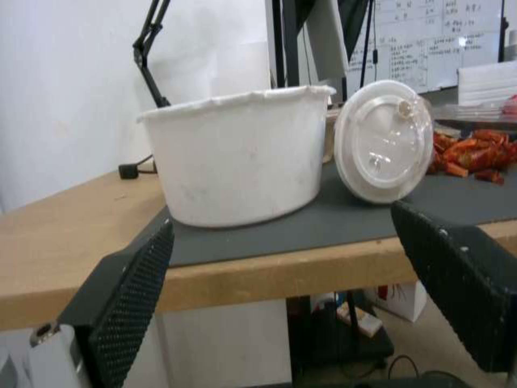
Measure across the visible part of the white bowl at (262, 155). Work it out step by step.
Physical span ≈ 17.0 cm
Edges: (158, 171), (323, 146)
Span in pixels = √((323 − 158)² + (171 − 146)²) = 167 px
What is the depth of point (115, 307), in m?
0.07
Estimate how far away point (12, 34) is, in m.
0.75
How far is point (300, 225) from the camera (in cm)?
23.5
